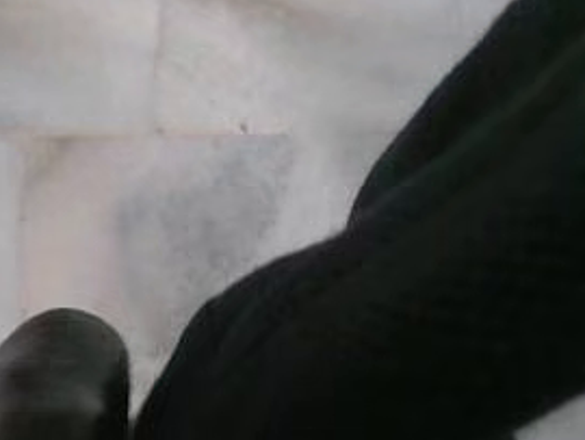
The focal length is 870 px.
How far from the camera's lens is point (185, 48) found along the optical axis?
0.85 meters

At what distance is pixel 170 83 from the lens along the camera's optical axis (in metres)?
0.83

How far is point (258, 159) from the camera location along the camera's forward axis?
0.81 metres

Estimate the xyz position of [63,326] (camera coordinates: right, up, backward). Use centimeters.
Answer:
(-2.7, -1.3, -10.1)

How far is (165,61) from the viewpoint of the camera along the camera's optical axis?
84.4cm

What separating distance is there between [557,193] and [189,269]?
2.324ft

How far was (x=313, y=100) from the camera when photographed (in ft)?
2.74

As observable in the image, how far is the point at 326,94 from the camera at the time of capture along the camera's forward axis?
2.749 feet

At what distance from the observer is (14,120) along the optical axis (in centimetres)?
81.4

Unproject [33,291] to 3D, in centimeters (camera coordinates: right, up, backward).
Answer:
(-22.9, -6.3, -75.0)

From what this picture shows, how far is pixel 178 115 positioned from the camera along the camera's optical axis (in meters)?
0.82

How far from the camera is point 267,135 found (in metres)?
0.82

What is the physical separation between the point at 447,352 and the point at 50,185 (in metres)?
0.76

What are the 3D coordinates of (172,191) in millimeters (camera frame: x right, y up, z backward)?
(-109, 24, -792)

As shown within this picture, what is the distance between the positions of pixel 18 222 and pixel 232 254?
0.20 meters
